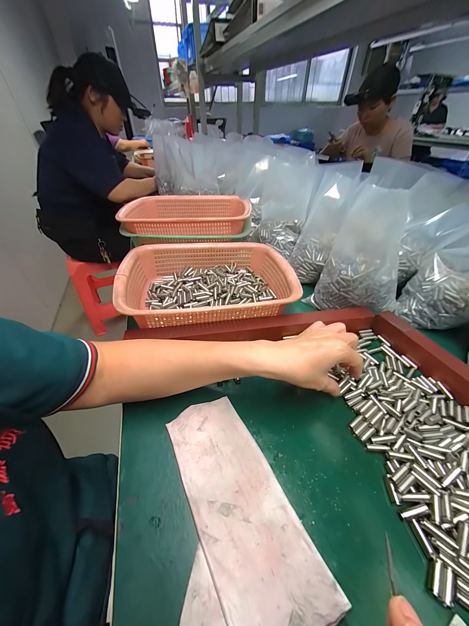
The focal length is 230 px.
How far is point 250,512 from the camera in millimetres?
215

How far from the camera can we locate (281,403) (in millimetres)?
304

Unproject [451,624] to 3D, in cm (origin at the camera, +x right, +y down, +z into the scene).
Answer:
(16.0, 22.9, 16.9)

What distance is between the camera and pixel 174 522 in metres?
0.211

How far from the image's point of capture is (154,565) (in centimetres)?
19.0

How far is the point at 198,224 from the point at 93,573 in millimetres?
525

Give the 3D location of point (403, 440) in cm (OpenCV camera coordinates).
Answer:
(18.9, 14.3, 25.8)

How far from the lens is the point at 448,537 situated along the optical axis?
0.199 m

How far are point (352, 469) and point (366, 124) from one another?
62.01 inches

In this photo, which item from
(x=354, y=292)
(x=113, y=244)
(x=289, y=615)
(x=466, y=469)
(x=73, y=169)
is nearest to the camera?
(x=289, y=615)

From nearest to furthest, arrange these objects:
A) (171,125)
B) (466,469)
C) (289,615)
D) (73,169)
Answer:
1. (289,615)
2. (466,469)
3. (73,169)
4. (171,125)

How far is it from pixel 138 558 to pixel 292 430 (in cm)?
18.3

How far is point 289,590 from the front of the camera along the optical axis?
0.180 m

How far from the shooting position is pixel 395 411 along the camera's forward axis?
0.280 meters

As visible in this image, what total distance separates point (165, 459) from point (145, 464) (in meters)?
0.021

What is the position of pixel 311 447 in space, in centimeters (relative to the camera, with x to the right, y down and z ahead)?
(8.7, 15.3, 26.1)

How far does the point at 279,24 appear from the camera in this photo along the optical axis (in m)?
0.561

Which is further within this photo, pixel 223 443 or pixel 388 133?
pixel 388 133

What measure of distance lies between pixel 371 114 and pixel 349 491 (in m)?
1.567

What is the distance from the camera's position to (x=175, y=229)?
19.37 inches

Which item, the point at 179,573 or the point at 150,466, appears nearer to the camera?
the point at 179,573

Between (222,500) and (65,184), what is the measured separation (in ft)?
3.821
